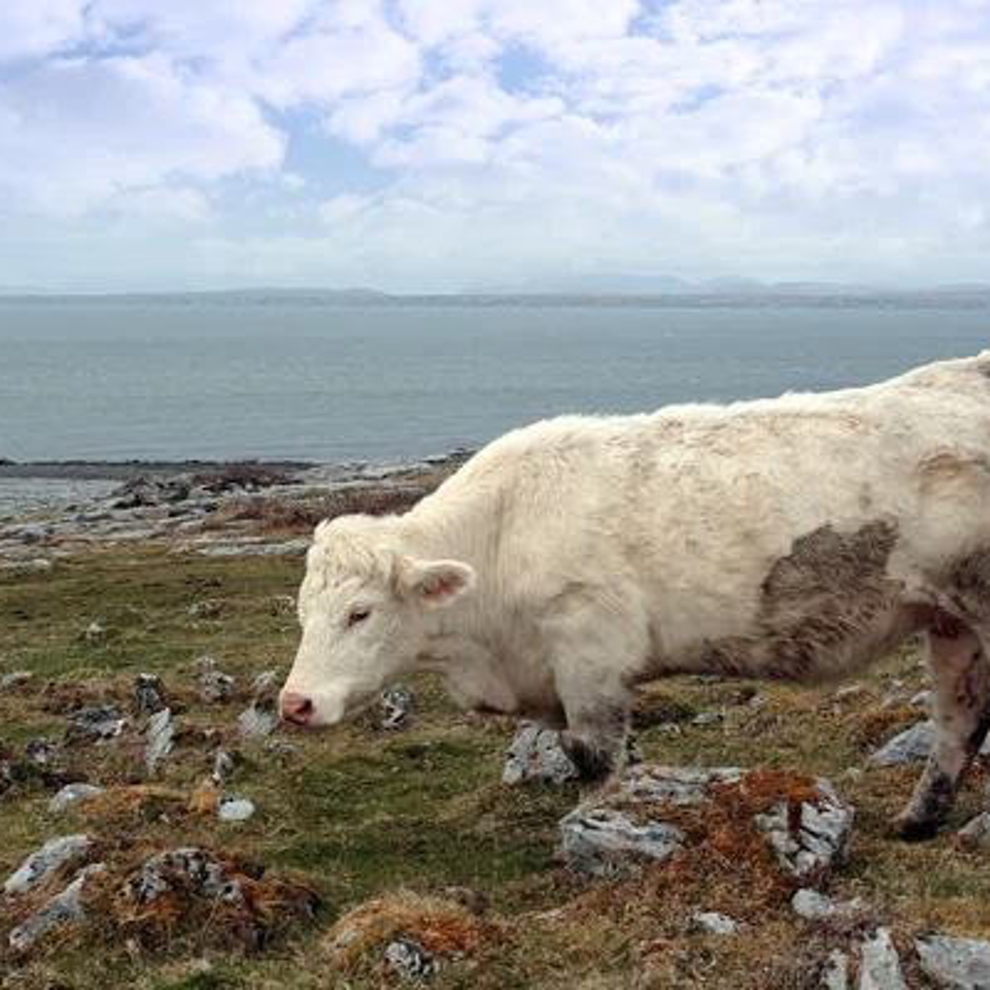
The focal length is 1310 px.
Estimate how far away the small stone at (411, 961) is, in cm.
699.2
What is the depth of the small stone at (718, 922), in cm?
735.2
